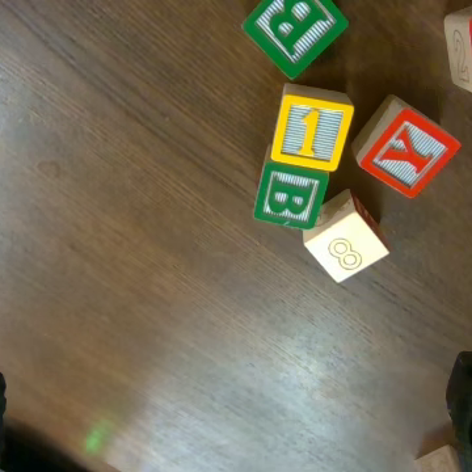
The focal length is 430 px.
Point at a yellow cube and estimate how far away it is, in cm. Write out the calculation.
Position in the image: (315, 110)
Edge pixels: (278, 121), (346, 134)
Span in the image = √((346 - 278)² + (134 - 121)²) = 69 px
Actual span ≈ 3.0 cm
Depth = focal length · actual span / span in the image = 430 · 3.0 / 69 = 18.7 cm
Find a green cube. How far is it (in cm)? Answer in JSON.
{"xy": [293, 26], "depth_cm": 16.5}
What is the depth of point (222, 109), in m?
0.217
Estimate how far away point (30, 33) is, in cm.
21.5
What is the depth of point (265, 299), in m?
0.267
